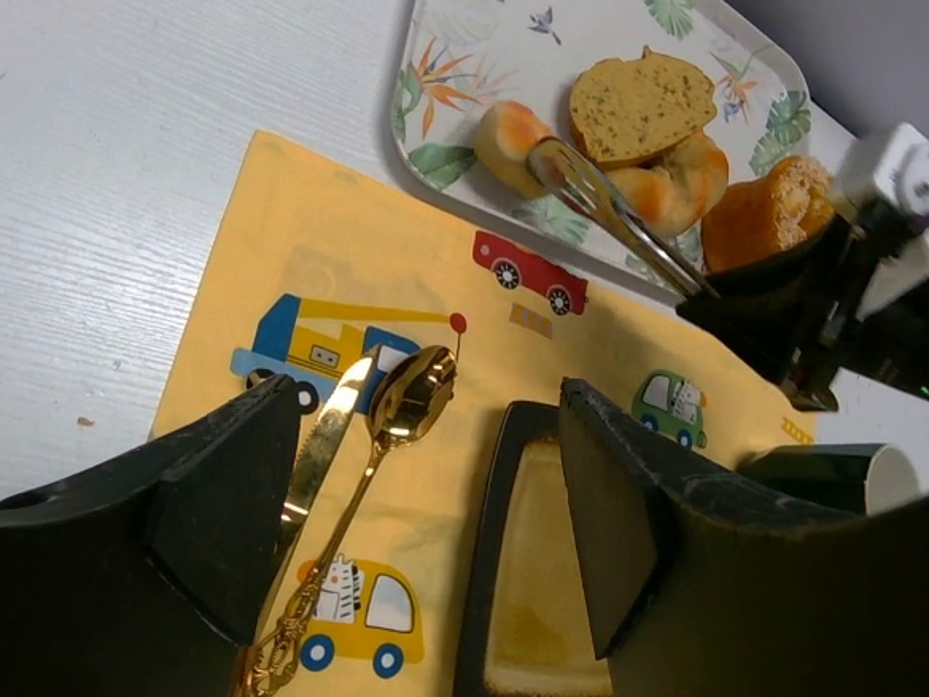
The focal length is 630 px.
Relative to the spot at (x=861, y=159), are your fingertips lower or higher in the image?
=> The fingertips are lower in the image.
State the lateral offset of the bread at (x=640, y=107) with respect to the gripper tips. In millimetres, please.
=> Looks like 144 mm to the right.
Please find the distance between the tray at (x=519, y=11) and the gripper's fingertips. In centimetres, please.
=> It measures 41.0 cm.
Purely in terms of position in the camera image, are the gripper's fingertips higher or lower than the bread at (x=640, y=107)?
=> In the camera image, the gripper's fingertips appear lower than the bread at (x=640, y=107).
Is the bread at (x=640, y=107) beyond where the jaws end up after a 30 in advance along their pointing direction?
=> no
